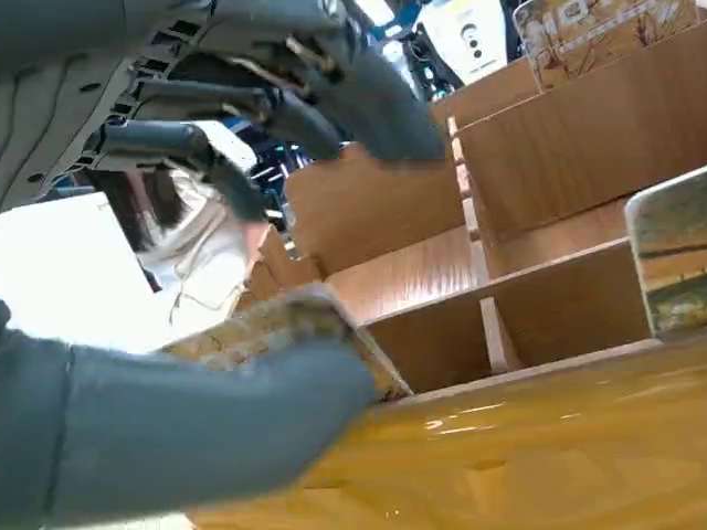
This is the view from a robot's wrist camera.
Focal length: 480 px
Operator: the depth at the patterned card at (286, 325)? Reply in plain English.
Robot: Roughly 3.8 inches.
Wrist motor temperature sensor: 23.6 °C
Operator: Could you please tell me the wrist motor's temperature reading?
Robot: 23.6 °C
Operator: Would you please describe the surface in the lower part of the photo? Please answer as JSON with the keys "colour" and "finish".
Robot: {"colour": "yellow-brown", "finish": "shiny"}
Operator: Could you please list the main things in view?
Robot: Grey robotic fingers, a divided wooden box, picture-printed cards or tins, a shiny yellow-brown surface
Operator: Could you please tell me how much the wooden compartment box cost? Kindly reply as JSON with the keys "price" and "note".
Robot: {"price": null, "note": "The price can't be told from the photo."}
